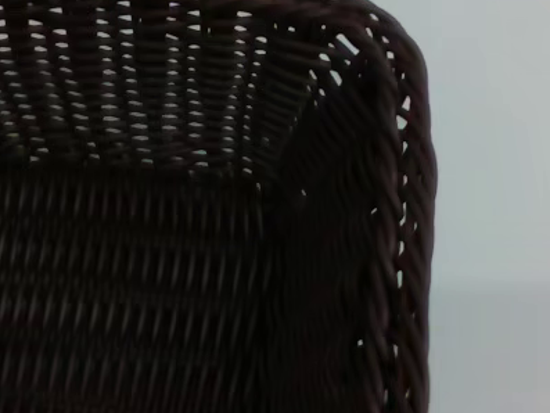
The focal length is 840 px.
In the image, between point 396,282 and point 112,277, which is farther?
point 112,277

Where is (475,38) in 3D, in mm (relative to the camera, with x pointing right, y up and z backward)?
(93, 78, -397)

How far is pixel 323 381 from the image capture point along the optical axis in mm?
271

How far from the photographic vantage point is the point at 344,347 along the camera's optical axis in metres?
0.259

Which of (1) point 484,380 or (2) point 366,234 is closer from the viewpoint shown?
(2) point 366,234

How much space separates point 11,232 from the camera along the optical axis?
0.338m

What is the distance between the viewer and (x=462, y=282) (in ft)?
1.123

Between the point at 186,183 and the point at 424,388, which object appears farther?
the point at 186,183

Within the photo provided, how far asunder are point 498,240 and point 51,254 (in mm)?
182

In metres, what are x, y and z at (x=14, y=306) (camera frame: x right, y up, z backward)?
(-0.102, -0.039, -0.325)

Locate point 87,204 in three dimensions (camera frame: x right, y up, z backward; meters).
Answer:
(-0.078, 0.001, -0.345)

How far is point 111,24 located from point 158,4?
0.020 meters

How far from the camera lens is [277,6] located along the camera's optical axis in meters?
0.275

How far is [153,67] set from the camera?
30.2 centimetres

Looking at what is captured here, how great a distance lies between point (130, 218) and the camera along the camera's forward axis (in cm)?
34.3

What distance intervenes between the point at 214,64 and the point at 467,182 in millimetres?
128

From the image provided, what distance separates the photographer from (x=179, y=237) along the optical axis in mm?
340

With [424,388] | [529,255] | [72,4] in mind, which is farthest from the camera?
[529,255]

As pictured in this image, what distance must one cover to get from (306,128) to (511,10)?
154 mm

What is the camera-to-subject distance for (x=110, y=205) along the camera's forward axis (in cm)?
34.5

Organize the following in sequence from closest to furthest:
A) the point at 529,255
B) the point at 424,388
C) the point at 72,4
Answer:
1. the point at 424,388
2. the point at 72,4
3. the point at 529,255

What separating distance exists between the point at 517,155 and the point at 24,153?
0.209 meters

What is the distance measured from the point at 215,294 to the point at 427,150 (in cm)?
11.4
